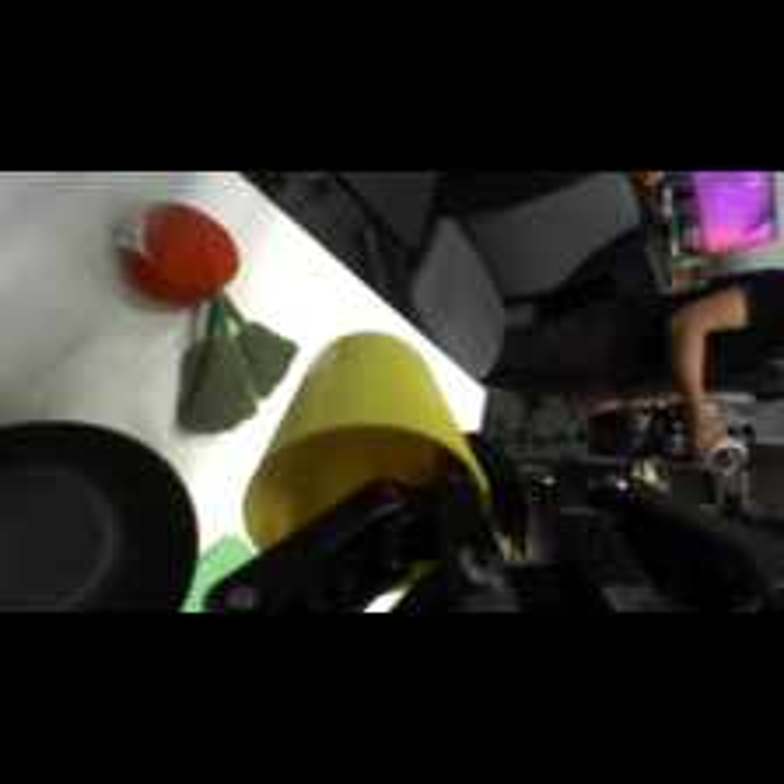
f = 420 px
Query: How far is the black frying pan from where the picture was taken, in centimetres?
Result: 30.0 cm
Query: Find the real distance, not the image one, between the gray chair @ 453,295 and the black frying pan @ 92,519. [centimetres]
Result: 107.0 cm
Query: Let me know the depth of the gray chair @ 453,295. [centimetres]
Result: 122.6 cm
